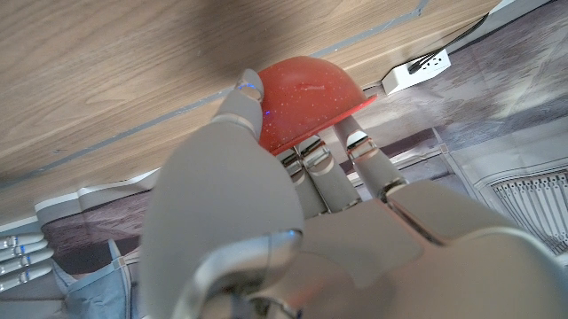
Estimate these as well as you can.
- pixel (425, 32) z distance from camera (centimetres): 38.2
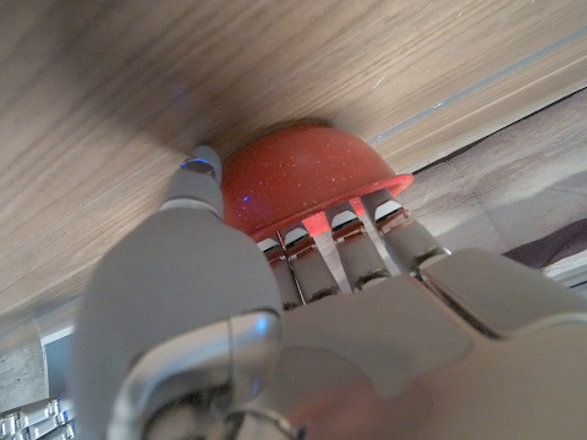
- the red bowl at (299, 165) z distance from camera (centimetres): 12.2
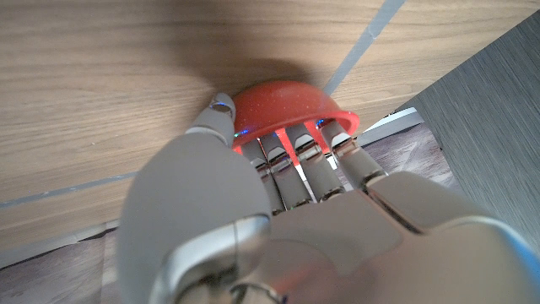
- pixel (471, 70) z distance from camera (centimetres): 118.8
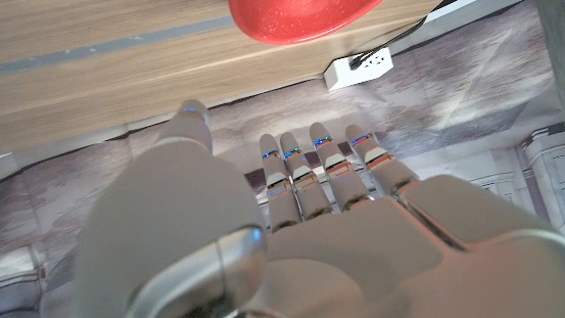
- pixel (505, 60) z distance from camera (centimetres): 52.0
